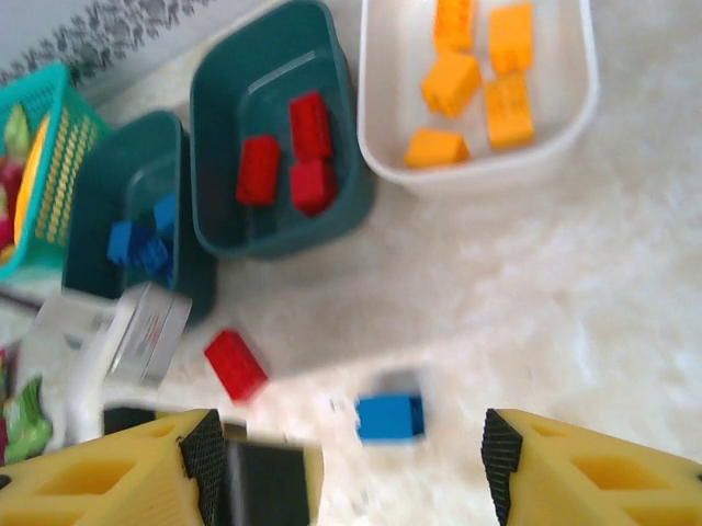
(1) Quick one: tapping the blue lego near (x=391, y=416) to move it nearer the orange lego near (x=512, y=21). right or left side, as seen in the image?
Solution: left
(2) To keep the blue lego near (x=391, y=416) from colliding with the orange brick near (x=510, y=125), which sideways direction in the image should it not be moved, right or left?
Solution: right
